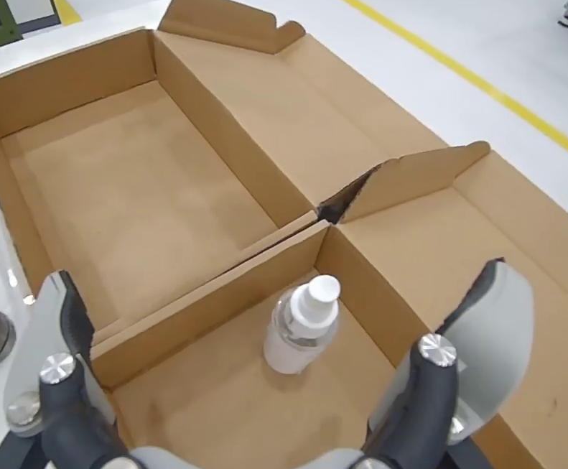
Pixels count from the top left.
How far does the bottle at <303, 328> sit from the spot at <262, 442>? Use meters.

0.125 m

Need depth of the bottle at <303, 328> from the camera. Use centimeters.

18.5 cm

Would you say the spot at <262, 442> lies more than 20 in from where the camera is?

No

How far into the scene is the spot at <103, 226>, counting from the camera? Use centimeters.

32.9 cm

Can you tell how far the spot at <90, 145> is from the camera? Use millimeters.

381 mm

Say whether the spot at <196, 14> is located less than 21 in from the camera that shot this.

Yes

